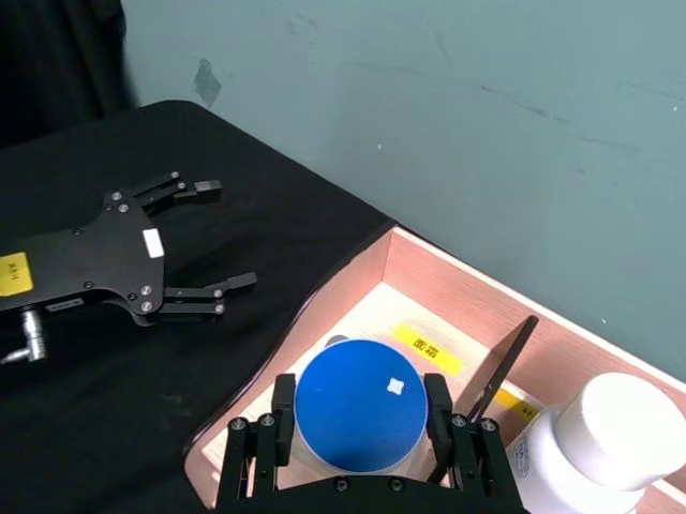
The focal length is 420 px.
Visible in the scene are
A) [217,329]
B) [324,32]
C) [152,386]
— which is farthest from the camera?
[324,32]

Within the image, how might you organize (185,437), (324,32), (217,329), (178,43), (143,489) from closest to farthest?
(143,489) → (185,437) → (217,329) → (324,32) → (178,43)

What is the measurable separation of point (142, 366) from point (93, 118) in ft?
2.03

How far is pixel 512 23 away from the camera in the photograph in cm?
32.9

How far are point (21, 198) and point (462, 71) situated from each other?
1.691 ft

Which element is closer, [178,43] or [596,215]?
[596,215]

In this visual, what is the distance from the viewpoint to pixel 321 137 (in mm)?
543

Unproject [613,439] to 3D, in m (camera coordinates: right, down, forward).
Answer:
(0.092, 0.062, 0.141)

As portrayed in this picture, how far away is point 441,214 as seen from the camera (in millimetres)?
475

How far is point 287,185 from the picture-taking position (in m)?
0.55

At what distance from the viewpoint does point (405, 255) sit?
0.970 ft

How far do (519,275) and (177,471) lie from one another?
36.3cm

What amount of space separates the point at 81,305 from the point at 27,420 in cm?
13.7

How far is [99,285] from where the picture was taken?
0.24 meters

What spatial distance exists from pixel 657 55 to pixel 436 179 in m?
0.21

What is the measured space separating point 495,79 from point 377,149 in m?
0.16

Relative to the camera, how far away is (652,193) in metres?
0.32

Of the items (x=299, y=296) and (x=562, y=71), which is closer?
(x=562, y=71)

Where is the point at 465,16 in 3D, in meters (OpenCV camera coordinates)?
(0.105, -0.201, 0.350)

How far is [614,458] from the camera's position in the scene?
13.9cm

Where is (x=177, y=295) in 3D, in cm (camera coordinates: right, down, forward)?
(-10.0, 2.3, 25.8)

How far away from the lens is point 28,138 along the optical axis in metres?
0.80

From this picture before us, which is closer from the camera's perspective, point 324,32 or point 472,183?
point 472,183
